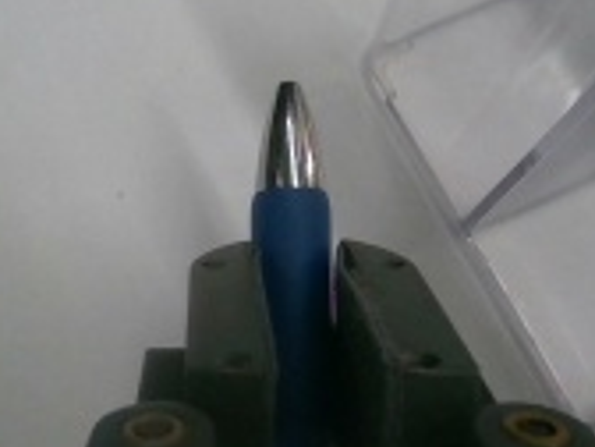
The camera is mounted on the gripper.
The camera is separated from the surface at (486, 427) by 7.1cm.
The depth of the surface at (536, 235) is 15.1cm.
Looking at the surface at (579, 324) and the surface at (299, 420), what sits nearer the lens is the surface at (299, 420).
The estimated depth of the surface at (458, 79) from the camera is 16.2cm.
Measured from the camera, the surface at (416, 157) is 15.6cm away.
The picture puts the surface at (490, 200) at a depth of 14.0cm.
